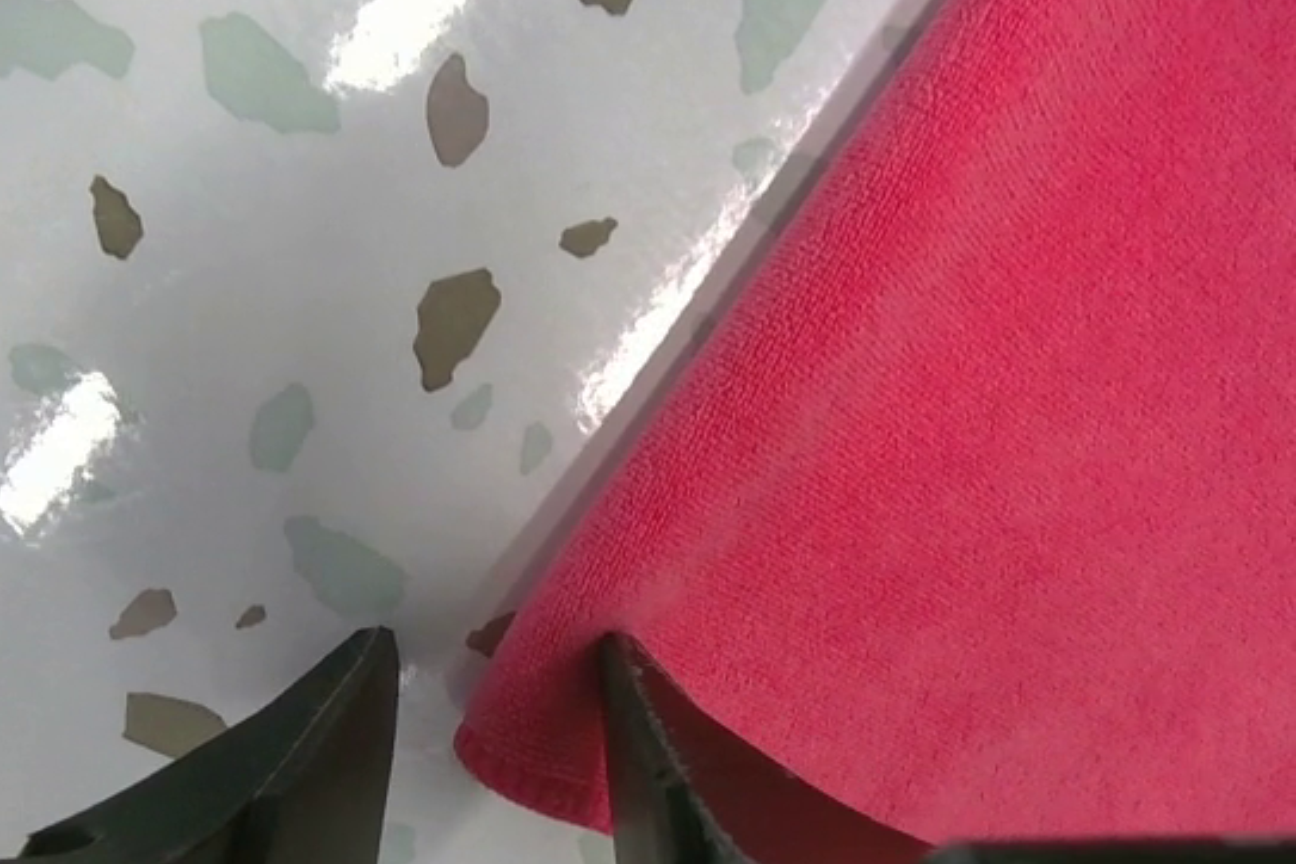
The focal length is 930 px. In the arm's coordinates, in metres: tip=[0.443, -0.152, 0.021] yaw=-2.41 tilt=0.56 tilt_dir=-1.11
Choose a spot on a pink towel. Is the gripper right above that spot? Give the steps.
Pink towel: pixel (948, 528)
Going straight down, the gripper lands at: (493, 639)
Gap right in the picture ≈ 0.078 m
Gap up in the picture ≈ 0.016 m
Picture right, in the arm's axes = (cos(yaw), sin(yaw)) = (cos(-2.41), sin(-2.41)) = (-0.744, -0.668)
Picture up, in the arm's axes = (-sin(yaw), cos(yaw)) = (0.668, -0.744)
Move = gap right × picture right + gap up × picture up = 0.078 × (-0.744, -0.668) + 0.016 × (0.668, -0.744) = (-0.047, -0.064) m
Goal = tip + move = (0.443, -0.152) + (-0.047, -0.064) = (0.396, -0.216) m
Distance to move = √((-0.047)² + (-0.064)²) = 0.079 m
Lined up (within 0.02 m)? 0.079 ≥ 0.02, so no
